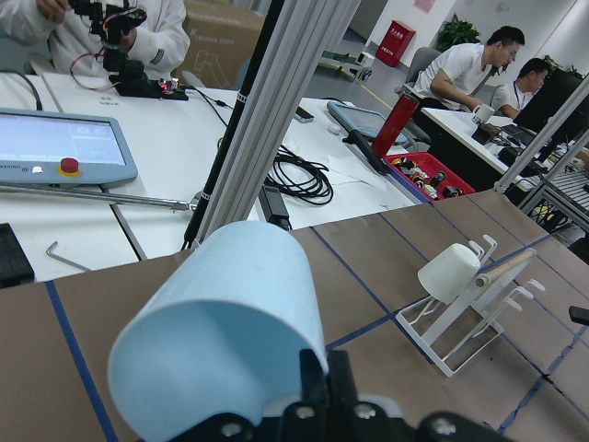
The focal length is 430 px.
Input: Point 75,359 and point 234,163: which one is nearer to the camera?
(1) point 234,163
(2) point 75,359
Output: (2) point 75,359
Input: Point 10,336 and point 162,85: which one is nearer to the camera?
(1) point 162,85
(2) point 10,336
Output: (2) point 10,336
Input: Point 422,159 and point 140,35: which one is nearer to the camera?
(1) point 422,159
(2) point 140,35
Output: (2) point 140,35
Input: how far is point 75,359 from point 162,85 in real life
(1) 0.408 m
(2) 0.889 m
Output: (2) 0.889 m
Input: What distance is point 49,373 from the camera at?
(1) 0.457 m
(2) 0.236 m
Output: (1) 0.457 m
